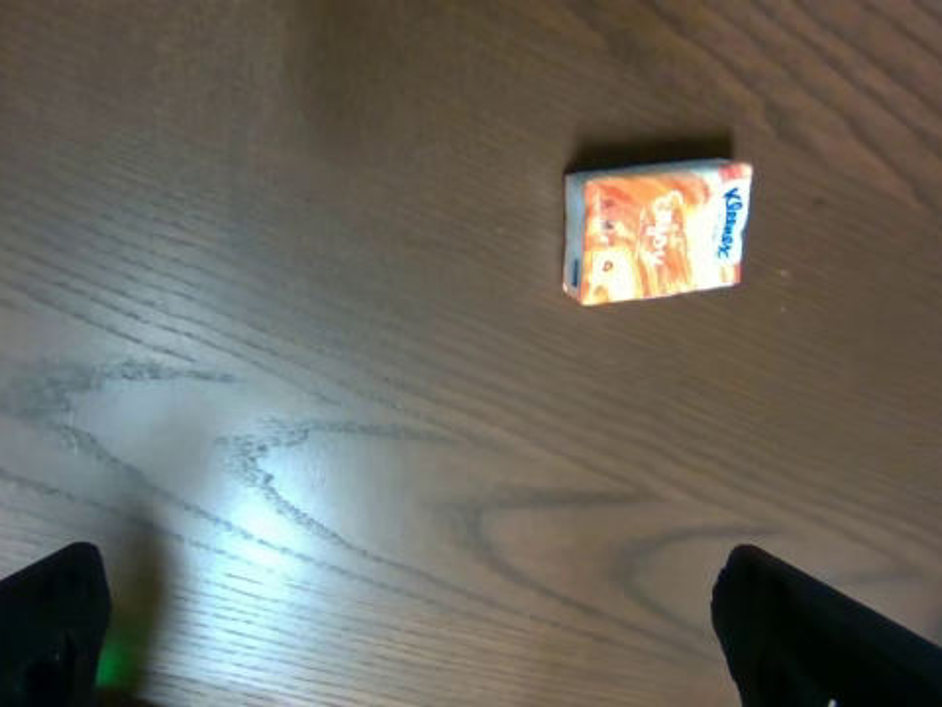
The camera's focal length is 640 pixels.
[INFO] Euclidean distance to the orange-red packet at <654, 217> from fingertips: 21.1 cm
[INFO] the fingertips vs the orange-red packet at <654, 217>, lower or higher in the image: lower
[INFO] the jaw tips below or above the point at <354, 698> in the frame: above
